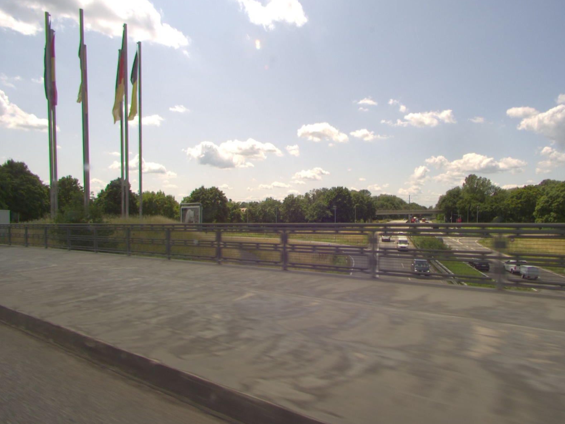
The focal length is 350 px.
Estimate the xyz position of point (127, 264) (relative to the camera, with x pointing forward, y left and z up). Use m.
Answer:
(9.79, 4.18, -1.38)

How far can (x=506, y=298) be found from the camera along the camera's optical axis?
23059 millimetres

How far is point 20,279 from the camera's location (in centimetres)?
795

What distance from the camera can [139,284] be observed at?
271 inches

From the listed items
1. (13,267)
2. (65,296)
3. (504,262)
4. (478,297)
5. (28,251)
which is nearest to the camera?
(504,262)

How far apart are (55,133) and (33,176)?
143 ft

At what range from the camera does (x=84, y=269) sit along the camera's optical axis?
9.05 meters

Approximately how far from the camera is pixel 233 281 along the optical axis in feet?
22.7

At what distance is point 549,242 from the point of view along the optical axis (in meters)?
5.01

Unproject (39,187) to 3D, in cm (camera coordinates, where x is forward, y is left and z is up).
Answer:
(7310, 4818, 457)

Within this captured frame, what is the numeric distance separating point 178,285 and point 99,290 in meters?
1.40

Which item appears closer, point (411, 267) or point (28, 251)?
point (411, 267)

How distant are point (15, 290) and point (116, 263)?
3.39 metres

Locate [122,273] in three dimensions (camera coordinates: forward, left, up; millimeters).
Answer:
(8499, 3756, -1387)

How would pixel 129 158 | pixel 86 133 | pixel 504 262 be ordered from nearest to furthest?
pixel 504 262, pixel 86 133, pixel 129 158

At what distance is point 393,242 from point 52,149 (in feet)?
122

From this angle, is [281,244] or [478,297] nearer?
[281,244]

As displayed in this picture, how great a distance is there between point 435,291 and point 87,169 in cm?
3538

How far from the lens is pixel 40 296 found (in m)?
6.27

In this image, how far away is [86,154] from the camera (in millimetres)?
33971

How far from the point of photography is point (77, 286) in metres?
7.14

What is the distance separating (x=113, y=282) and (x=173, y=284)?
1.36m

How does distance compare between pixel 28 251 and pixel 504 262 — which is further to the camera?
pixel 28 251
